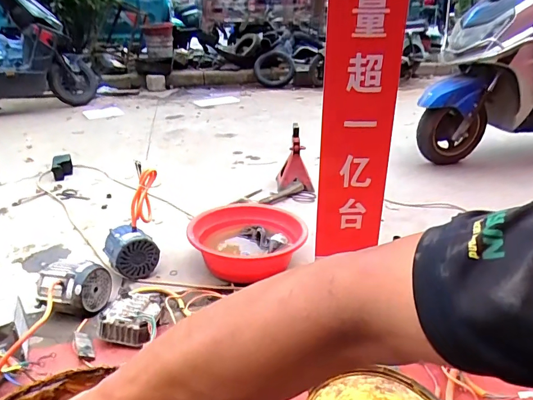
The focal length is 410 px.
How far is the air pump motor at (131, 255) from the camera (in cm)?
128.3
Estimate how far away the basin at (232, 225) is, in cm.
131.9
